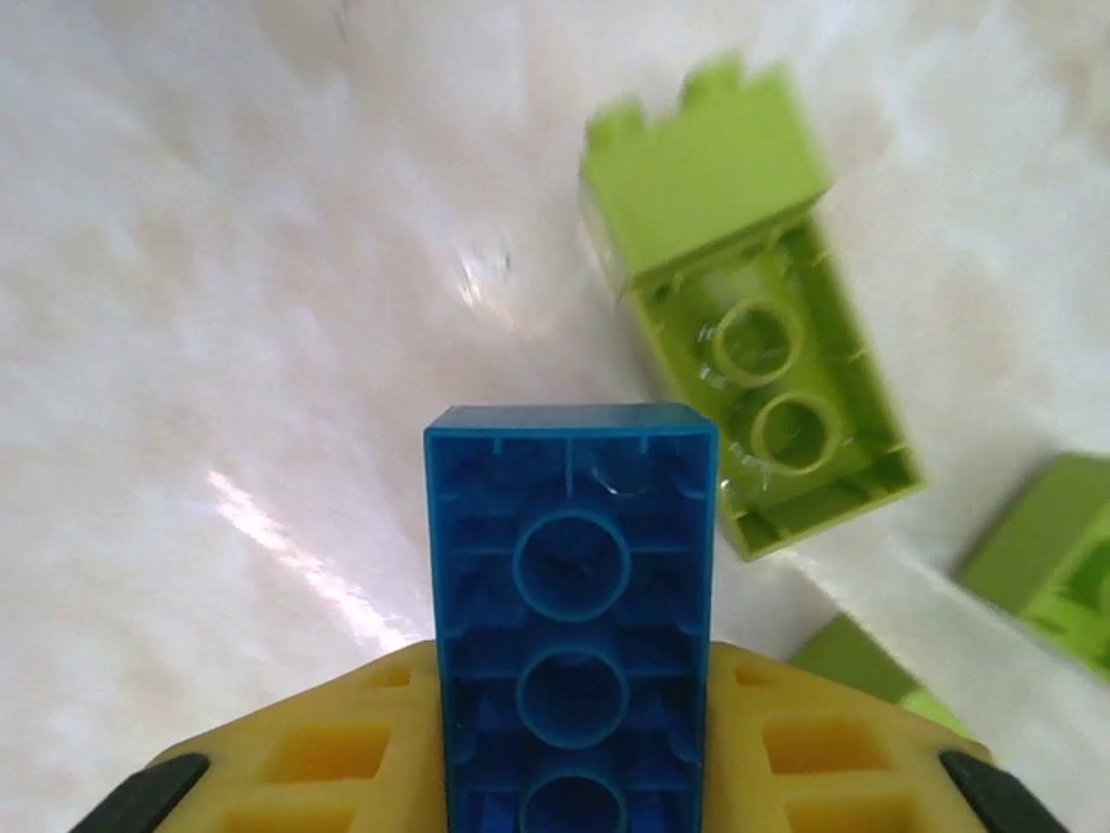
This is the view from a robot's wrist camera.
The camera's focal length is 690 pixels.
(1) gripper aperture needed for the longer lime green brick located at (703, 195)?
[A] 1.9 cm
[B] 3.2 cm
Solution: B
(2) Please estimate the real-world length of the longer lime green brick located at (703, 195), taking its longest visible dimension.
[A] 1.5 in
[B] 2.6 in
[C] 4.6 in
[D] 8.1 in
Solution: B
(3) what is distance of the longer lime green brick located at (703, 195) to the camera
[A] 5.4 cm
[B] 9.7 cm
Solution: B
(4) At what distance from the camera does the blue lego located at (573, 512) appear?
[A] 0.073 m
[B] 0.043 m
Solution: A
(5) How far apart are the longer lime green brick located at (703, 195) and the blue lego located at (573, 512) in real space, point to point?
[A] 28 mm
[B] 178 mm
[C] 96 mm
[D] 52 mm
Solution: D
